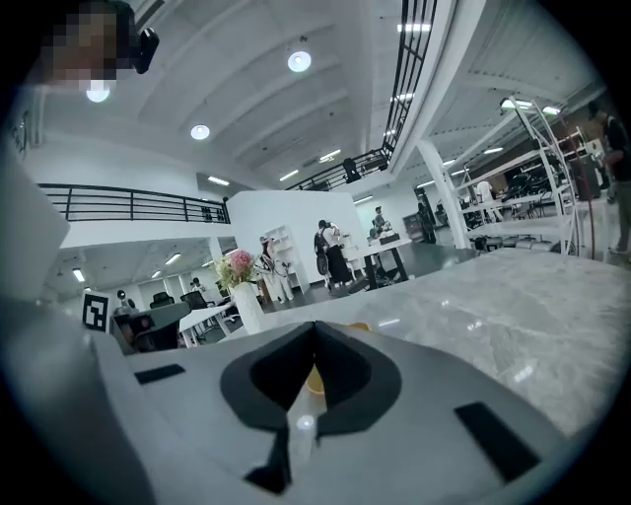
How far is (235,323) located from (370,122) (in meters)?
7.36

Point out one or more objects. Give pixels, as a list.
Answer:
- container (312, 380)

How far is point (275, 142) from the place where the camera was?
5422mm

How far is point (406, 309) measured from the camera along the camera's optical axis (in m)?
0.34

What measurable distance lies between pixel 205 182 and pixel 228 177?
1.36 metres

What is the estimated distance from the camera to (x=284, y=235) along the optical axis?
3.90 meters

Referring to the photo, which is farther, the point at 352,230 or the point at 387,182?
the point at 387,182

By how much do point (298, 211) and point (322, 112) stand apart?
4370mm

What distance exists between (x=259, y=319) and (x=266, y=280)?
342.0cm

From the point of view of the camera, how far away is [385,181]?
4409 mm

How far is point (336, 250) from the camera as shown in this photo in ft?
10.05

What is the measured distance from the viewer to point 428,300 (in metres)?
0.33

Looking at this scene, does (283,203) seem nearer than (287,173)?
Yes

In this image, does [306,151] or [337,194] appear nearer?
[337,194]

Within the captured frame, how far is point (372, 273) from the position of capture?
5.675ft

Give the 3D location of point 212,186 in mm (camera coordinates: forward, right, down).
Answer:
(5665, -4624, -2823)

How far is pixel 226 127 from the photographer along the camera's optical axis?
3812 millimetres

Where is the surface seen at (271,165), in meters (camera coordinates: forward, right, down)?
(6.743, -2.167, -4.228)
